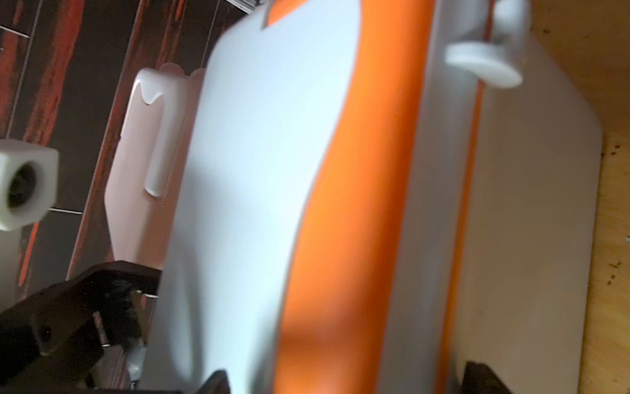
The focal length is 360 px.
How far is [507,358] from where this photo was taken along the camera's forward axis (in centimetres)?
10.6

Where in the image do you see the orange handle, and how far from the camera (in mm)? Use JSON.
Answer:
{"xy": [365, 142], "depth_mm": 76}

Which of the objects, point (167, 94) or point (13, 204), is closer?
point (13, 204)

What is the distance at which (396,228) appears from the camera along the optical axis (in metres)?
0.074

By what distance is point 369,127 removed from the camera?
0.076 m

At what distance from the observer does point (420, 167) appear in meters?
0.075

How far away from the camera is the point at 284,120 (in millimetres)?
104

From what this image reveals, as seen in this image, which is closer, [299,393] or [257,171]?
[299,393]

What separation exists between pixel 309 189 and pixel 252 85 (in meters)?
0.061

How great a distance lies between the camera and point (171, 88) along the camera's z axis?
10.12 inches

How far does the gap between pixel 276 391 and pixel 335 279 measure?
27 millimetres

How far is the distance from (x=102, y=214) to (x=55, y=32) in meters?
0.274

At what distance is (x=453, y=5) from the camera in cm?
7.6

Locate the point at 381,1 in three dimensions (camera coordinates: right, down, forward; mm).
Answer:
(15, -42, 80)

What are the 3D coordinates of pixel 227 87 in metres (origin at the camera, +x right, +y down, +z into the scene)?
(-0.037, -0.044, 0.154)

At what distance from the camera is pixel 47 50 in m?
0.554

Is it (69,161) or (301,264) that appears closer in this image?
(301,264)

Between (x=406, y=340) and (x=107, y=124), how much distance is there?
671 mm
